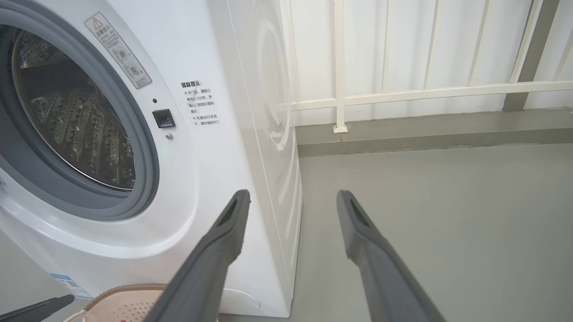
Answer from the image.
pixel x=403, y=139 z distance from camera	0.939 m
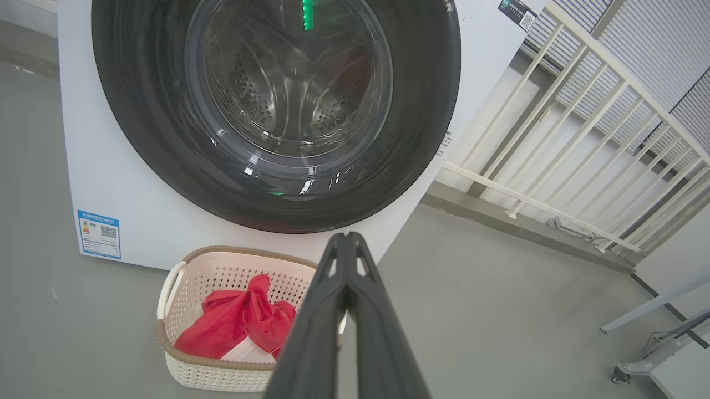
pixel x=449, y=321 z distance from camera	0.782 m
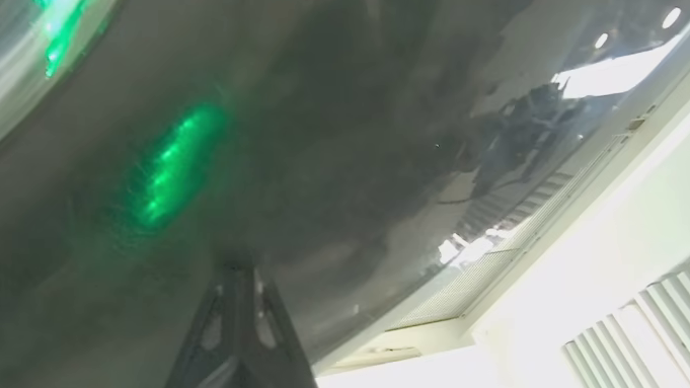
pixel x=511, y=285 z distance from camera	2.649 m
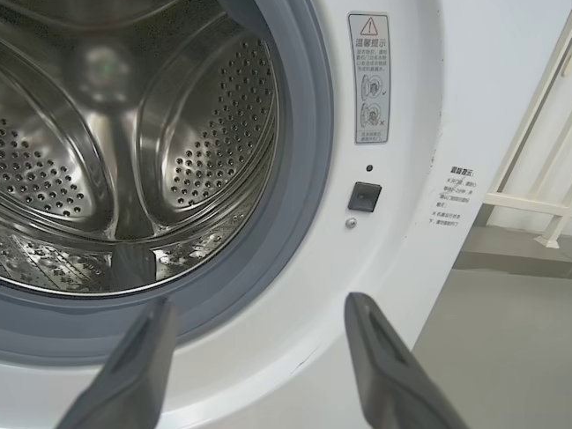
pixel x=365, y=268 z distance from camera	0.341 m
